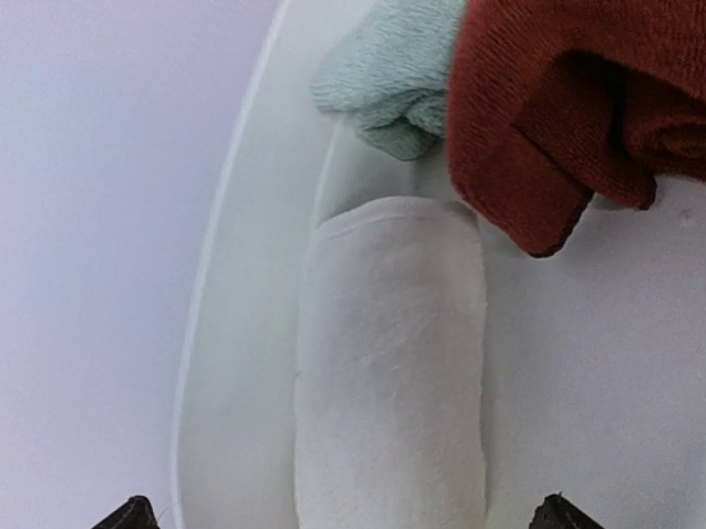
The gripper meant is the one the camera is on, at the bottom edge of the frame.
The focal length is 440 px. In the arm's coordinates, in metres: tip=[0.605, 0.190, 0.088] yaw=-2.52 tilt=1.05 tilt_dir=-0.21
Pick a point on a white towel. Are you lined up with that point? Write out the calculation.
White towel: at (390, 465)
Where the gripper would land if lowered vertically: (438, 505)
Error right in the picture ~ -0.010 m
Error up in the picture ~ 0.012 m
Picture right, in the arm's axes = (cos(yaw), sin(yaw)) = (cos(-2.52), sin(-2.52)) = (-0.813, -0.582)
Picture up, in the arm's axes = (-sin(yaw), cos(yaw)) = (0.582, -0.813)
Move = error right * picture right + error up * picture up = -0.010 * (-0.813, -0.582) + 0.012 * (0.582, -0.813) = (0.015, -0.004) m
Target = tip + move = (0.605, 0.190) + (0.015, -0.004) = (0.620, 0.186) m
Length of the move = sqrt(0.015**2 + (-0.004)**2) = 0.016 m
Lined up (within 0.02 m)? 0.016 < 0.02, so yes
